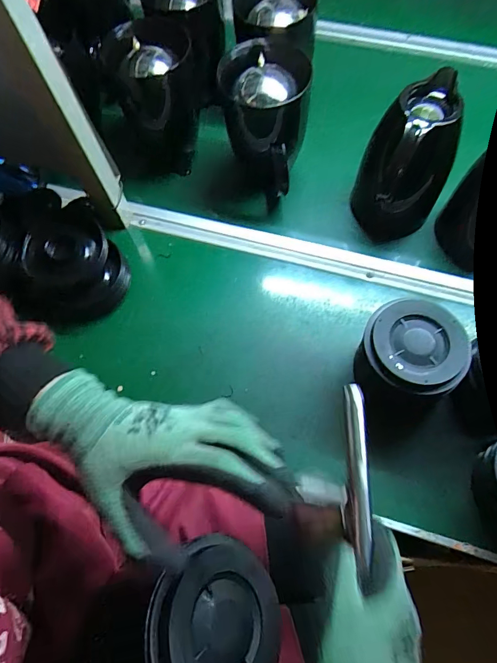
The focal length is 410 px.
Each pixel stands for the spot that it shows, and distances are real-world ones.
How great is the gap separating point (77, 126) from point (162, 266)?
22.1 centimetres

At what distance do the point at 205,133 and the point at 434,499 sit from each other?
673 mm

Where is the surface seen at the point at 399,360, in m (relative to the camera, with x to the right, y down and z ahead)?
(0.173, 0.033, 0.472)

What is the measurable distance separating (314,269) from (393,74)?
18.55 inches

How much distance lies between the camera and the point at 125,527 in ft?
0.878

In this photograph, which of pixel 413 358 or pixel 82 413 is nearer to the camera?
pixel 82 413

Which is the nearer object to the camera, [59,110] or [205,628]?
[205,628]

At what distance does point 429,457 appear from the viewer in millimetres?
526

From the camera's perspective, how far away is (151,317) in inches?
24.90

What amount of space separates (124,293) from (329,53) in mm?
591

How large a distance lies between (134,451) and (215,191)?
0.524 metres

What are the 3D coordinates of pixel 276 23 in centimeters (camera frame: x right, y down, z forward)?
(4.0, -43.5, 58.1)

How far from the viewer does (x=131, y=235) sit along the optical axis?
65.9 cm

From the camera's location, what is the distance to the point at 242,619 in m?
0.326

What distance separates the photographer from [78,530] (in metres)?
0.399

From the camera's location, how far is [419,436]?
0.533m

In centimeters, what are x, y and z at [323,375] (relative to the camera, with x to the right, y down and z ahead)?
(10.4, 6.0, 57.1)

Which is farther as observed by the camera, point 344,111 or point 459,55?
point 344,111

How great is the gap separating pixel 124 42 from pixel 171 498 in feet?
2.038

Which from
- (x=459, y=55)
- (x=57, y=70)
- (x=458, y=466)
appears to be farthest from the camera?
(x=459, y=55)

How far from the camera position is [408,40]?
757 mm

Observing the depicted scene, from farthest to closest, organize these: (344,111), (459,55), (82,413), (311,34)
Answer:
(344,111) → (459,55) → (311,34) → (82,413)

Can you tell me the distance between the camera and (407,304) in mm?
493
